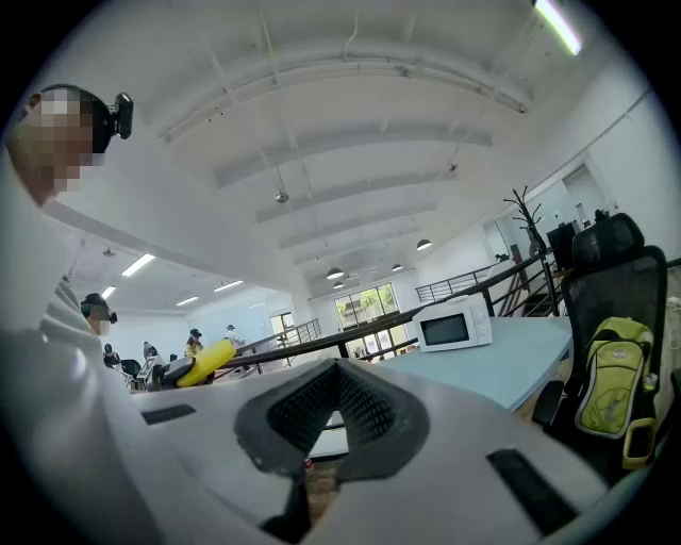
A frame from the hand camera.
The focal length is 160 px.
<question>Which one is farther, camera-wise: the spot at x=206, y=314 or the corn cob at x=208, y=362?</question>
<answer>The spot at x=206, y=314.</answer>
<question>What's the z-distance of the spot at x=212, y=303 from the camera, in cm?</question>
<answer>515.2 centimeters.</answer>
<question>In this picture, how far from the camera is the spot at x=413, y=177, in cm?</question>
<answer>349.6 centimeters.</answer>
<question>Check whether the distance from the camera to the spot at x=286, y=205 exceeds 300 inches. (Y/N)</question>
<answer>N.</answer>
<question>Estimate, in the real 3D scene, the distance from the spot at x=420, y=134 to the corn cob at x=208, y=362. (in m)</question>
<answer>3.698 meters.</answer>
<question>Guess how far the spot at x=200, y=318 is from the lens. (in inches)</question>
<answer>190.3 inches.</answer>
